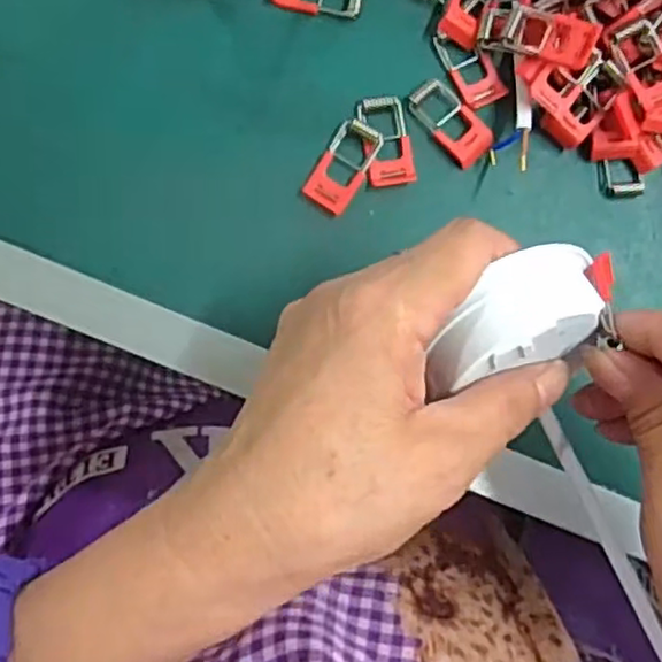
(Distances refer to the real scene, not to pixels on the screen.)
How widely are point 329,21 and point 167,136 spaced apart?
0.081m

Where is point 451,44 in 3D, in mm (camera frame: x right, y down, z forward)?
(49, -118, 311)

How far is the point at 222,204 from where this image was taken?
11.82 inches

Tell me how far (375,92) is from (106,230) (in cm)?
11.9

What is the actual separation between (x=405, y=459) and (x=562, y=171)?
0.165 meters

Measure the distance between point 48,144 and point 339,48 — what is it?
121 millimetres

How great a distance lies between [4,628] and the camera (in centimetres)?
22.4

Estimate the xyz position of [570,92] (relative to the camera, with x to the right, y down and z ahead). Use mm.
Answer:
(95, -95, 301)

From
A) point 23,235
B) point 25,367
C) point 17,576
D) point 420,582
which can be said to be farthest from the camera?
point 25,367

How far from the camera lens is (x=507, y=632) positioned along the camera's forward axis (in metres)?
0.323

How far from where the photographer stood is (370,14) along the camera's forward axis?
1.022 ft

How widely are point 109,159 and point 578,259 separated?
179 millimetres

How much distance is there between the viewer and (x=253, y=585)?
0.690 feet

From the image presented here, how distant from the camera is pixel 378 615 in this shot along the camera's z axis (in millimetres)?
313

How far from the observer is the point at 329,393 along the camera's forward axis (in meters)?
0.209

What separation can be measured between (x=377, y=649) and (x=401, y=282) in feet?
0.509

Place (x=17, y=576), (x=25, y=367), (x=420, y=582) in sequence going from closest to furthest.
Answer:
(x=17, y=576) < (x=420, y=582) < (x=25, y=367)

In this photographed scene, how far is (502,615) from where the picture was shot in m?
0.329

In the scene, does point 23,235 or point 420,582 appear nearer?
point 23,235

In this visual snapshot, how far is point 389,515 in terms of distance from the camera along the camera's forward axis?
8.31 inches

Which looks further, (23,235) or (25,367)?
(25,367)

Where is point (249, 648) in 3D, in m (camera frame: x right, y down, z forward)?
(-0.029, 0.113, 0.293)

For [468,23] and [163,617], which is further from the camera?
[468,23]
